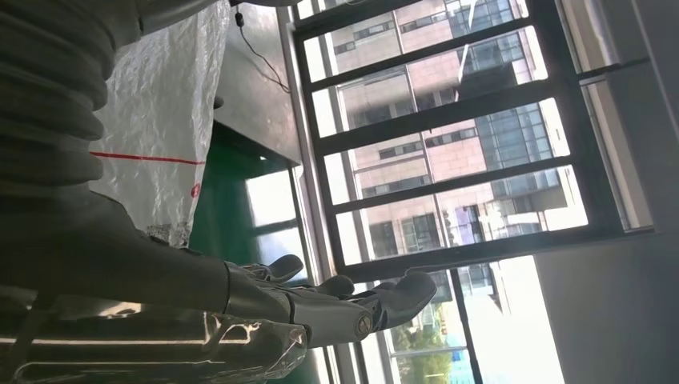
Estimate how far from the lens the point at <406, 94> is. Measure in metres. Reply in plain English.
Answer:
It's 3.2 m away.
nearer the camera? the point at <629, 308> or the point at <371, 222>
Reply in plain English.
Answer:
That's the point at <629, 308>.
how far apart the point at <462, 230> and the point at <629, 308>
Measure in metres. Reply in plain English.
Answer:
I get 1.2 m.
In this picture, how far from the camera is the point at <433, 266>? Measure in metres. Reply in plain English.
Answer:
Estimated at 3.1 m.
Where along the depth axis is the point at <462, 230>, counting from the camera? Measure in metres. Reply in plain English.
Answer:
The depth is 3.0 m.
What's the depth to the point at <484, 282>? Measure in metres. Reply in plain English.
Answer:
The point at <484, 282> sits about 3.0 m away.
Camera-to-point at <474, 259> range? Measure in metres. Reply in plain English.
Answer:
That's 2.9 m.
How far from the point at <474, 259> is the point at <484, 282>? Measure in metres. Reply in plain English.
Answer:
Roughly 0.2 m in a straight line.
